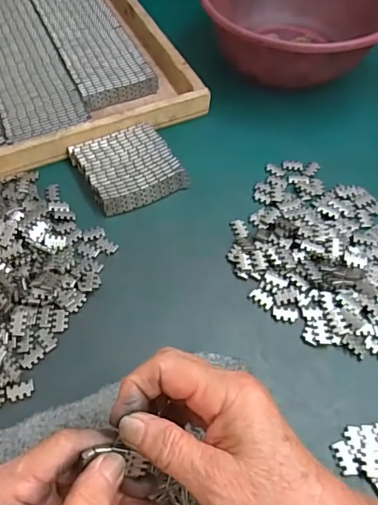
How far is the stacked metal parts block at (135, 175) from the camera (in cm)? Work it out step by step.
Edges: (67, 149), (189, 183)
Physical size ~ 12.5 cm
Size in pixels = sqrt((189 - 67)**2 + (183 - 149)**2) = 127 px
Focal length ~ 440 px
Distance from the camera = focal length * physical size / size in pixels = 440 * 12.5 / 127 = 43.3 cm
